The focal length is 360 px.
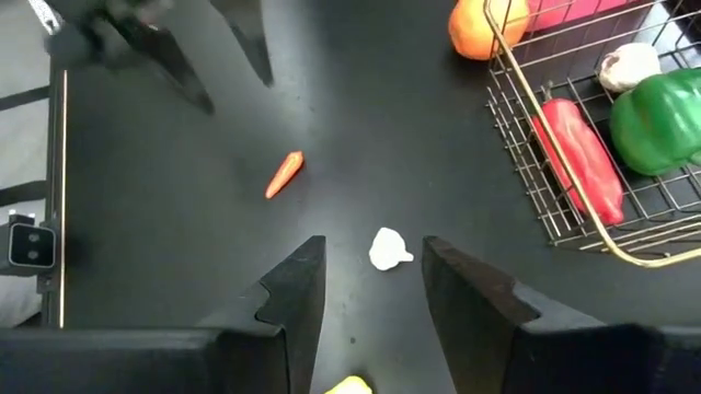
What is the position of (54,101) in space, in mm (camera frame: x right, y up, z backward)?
(-375, 119, -450)

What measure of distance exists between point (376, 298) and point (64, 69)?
49.7cm

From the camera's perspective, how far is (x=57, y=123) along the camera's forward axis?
43.6 centimetres

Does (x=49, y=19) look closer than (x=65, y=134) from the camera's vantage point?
No

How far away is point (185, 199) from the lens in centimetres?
38.1

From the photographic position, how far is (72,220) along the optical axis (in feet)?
1.285

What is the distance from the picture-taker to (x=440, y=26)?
1.346ft

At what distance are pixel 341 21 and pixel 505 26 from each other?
0.192 metres

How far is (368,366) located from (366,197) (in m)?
0.154

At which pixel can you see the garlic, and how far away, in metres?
(387,248), 0.310 metres

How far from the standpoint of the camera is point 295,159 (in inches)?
14.37

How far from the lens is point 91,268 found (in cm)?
37.1

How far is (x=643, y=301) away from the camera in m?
0.298

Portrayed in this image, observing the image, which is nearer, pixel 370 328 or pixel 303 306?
pixel 303 306

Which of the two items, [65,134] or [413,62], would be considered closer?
[413,62]

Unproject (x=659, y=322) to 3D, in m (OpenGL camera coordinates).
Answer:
(0.257, -0.106, -0.292)

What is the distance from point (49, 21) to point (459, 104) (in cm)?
55.1

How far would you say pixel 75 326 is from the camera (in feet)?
1.158
